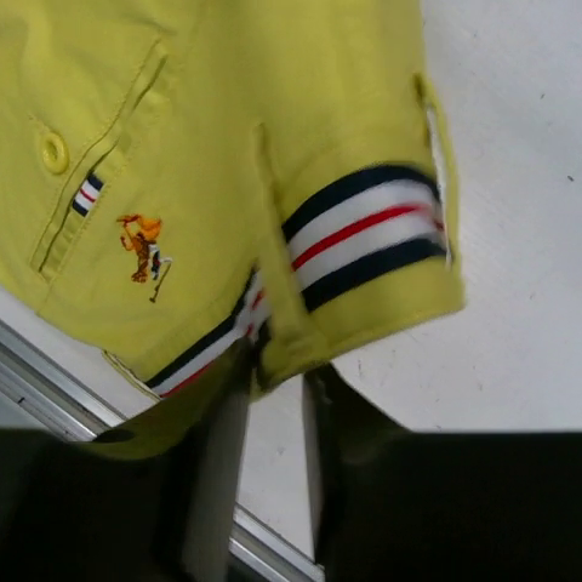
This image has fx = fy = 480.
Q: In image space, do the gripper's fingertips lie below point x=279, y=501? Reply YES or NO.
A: NO.
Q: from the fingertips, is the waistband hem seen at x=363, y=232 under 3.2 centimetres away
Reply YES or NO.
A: NO.
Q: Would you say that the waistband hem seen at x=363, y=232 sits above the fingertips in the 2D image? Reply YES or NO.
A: YES.
